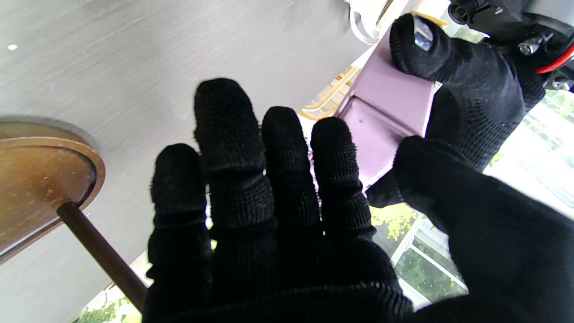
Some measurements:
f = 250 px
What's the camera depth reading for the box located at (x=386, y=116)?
Estimated at 10.9 centimeters.
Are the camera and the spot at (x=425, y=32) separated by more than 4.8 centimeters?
Yes.
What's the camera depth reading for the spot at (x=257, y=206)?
That's 7.4 centimeters.
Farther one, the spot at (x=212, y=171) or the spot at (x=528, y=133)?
The spot at (x=528, y=133), by depth.
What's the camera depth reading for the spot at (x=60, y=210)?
I'd estimate 21.4 centimeters.
